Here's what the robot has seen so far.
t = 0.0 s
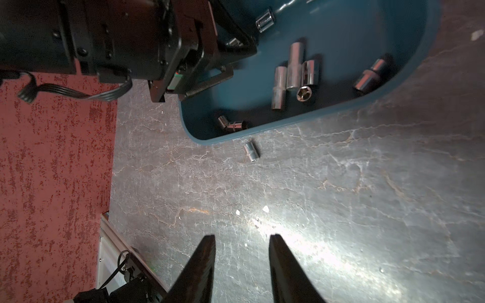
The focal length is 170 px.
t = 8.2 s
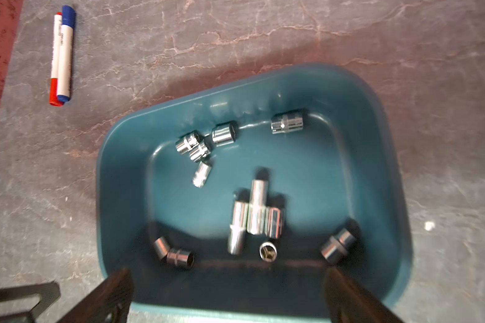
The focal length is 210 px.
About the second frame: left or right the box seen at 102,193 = left
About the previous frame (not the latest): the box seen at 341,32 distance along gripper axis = 0.152 metres
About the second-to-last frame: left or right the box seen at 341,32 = right
